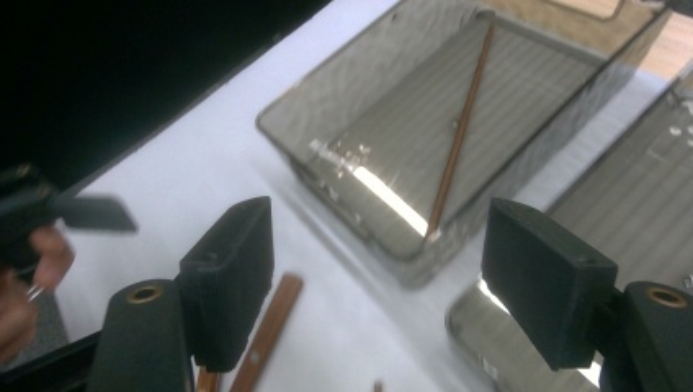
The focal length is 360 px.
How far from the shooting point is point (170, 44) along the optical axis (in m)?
1.08

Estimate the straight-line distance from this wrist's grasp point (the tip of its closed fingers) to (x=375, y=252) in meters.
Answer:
0.13

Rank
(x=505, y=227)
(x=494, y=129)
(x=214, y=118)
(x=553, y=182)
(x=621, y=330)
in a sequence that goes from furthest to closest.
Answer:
(x=214, y=118)
(x=494, y=129)
(x=553, y=182)
(x=505, y=227)
(x=621, y=330)

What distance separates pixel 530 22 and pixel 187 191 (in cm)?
36.0

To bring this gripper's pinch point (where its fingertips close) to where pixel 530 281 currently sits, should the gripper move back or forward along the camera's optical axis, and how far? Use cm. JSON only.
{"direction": "back", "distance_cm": 3.5}

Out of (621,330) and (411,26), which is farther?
(411,26)

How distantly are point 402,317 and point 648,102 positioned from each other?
0.817 feet

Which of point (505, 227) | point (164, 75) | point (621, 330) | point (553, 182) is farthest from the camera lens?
point (164, 75)

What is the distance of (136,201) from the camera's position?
1.141 feet

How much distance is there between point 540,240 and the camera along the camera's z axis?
0.07 meters

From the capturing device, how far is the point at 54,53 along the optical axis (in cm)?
90.0

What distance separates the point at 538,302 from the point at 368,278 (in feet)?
0.62

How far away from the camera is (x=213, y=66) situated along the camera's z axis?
123.1 centimetres

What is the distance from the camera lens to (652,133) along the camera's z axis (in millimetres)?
257

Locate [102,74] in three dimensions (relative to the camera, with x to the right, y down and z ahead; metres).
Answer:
(-0.695, -0.347, 1.005)

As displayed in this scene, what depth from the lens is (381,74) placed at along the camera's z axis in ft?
1.04

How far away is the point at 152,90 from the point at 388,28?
43.01 inches

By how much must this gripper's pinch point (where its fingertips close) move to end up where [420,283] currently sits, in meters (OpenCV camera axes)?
(0.043, 0.054, 0.133)

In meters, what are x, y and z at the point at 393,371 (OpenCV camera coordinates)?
(0.030, 0.114, 0.229)

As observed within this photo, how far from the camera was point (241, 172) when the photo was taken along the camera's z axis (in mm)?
333

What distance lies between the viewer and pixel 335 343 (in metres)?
0.24

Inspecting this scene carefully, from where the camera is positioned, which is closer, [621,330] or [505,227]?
[621,330]

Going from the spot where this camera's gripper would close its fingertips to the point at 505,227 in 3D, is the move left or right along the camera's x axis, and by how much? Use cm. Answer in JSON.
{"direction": "right", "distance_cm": 3.0}

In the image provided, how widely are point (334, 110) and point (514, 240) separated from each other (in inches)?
9.57

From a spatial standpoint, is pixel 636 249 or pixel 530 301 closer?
pixel 530 301

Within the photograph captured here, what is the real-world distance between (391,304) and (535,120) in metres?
0.19

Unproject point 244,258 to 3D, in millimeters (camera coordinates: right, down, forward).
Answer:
(-21, 13, 74)
